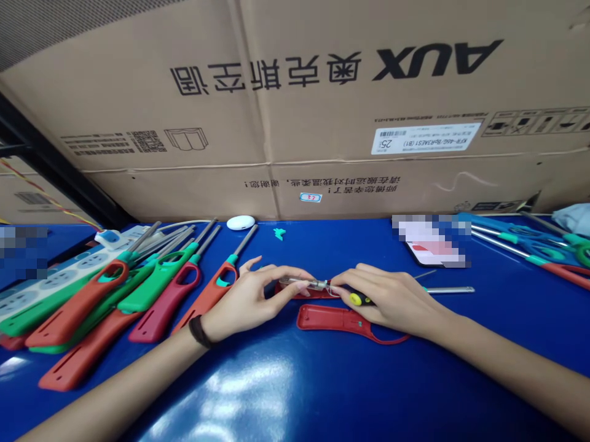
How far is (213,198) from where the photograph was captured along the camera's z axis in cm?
42.4

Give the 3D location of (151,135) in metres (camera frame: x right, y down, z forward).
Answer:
(-0.228, -0.179, 0.315)

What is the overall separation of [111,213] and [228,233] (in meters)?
0.279

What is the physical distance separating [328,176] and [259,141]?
0.140m

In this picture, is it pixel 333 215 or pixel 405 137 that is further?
pixel 333 215

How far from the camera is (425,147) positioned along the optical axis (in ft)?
1.009

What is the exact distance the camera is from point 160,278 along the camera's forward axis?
0.952ft

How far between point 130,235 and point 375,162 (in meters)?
0.493

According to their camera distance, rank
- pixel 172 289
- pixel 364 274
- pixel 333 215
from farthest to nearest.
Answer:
pixel 333 215 → pixel 172 289 → pixel 364 274

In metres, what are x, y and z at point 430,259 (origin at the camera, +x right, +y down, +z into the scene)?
(0.219, 0.083, 0.318)

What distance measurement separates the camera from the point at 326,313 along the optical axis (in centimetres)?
24.8

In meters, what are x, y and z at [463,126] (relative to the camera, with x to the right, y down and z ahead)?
(0.243, -0.181, 0.283)

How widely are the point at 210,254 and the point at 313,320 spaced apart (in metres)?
0.236

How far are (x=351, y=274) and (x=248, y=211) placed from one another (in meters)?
0.304

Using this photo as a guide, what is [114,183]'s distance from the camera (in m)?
0.401

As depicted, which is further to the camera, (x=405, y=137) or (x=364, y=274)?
(x=405, y=137)

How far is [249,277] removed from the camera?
222mm

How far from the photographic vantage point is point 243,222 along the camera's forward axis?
42.5 centimetres

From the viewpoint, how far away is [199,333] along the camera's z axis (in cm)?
18.9

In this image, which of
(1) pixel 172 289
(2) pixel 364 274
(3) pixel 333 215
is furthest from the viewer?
(3) pixel 333 215

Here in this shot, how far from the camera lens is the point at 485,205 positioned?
418 millimetres

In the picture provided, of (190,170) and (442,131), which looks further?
(190,170)

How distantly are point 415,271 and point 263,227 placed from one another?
29.6cm
